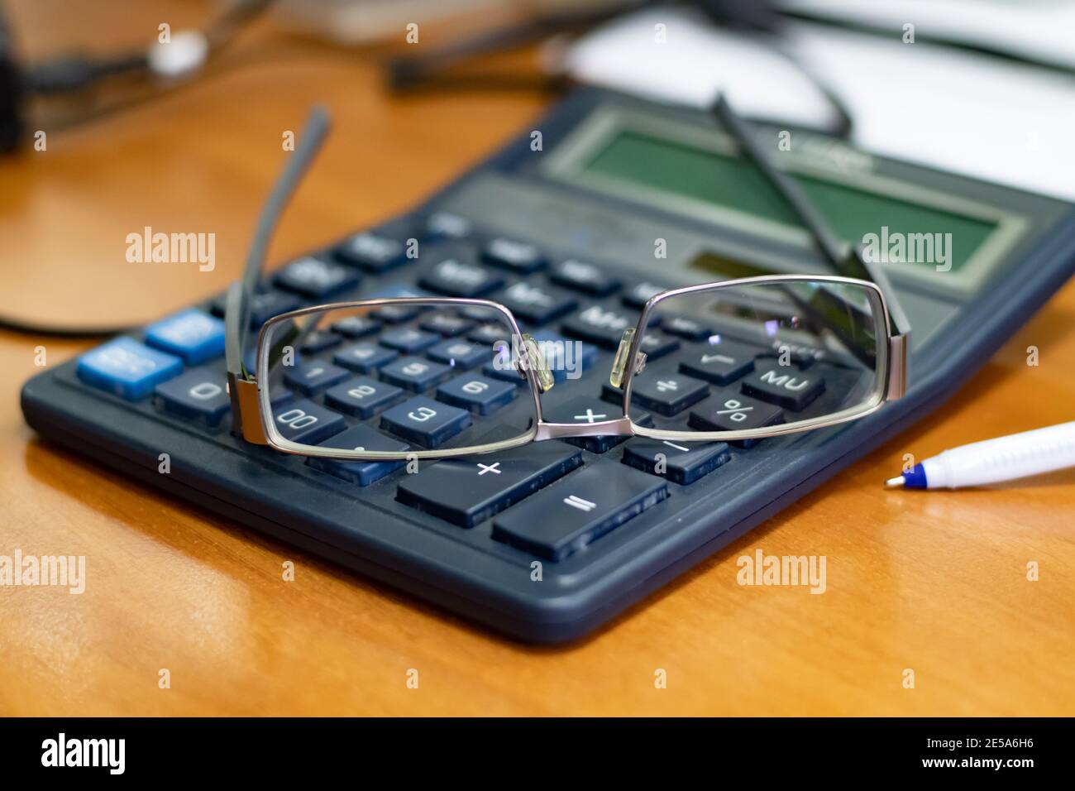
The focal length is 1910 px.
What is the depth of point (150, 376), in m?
0.400
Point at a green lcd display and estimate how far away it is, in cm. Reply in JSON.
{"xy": [770, 204], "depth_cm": 46.4}
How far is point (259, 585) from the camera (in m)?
0.358
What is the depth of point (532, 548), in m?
0.340
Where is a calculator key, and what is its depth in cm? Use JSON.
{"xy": [486, 481], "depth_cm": 35.8}
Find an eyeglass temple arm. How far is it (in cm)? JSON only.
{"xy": [253, 276], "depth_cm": 42.5}
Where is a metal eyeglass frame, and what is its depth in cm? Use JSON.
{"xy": [531, 362], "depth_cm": 37.2}
